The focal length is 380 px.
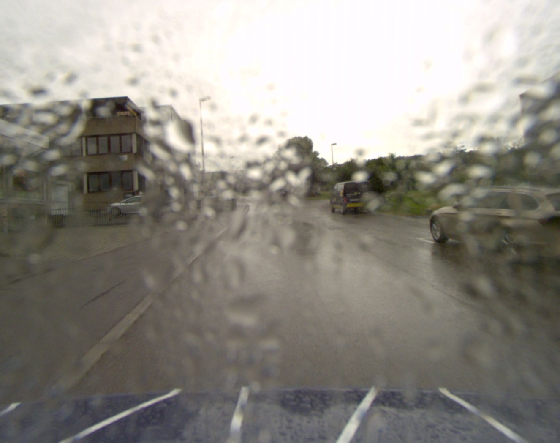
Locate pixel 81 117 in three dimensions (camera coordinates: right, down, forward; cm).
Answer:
(-1781, -917, 3204)

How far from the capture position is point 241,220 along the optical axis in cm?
2271

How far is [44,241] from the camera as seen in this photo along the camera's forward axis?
14.4 metres

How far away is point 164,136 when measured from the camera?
41921 mm

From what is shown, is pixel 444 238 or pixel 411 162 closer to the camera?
pixel 444 238

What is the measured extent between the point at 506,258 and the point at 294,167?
53.6 m

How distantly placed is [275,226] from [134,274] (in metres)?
9.59

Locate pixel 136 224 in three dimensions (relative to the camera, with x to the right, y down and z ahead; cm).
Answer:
(-787, 15, 2015)

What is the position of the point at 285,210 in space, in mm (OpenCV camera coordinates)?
(205, -890, 28916)

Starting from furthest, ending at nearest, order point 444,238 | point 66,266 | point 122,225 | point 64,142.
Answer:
point 64,142 → point 122,225 → point 444,238 → point 66,266

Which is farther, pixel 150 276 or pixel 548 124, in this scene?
pixel 548 124

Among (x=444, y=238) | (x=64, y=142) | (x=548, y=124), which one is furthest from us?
(x=64, y=142)

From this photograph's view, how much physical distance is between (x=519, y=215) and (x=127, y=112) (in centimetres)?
3118

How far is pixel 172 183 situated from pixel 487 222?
124 ft

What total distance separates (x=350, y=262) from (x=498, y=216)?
3.08 m

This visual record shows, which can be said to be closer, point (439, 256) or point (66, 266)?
point (66, 266)

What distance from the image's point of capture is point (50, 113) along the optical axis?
112 feet

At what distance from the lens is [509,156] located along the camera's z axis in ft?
81.5

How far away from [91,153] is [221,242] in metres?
25.7

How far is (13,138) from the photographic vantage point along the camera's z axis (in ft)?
65.0

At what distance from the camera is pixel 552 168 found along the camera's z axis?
29217 mm

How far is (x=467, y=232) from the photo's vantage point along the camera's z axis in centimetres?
925

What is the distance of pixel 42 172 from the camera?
75.6 feet
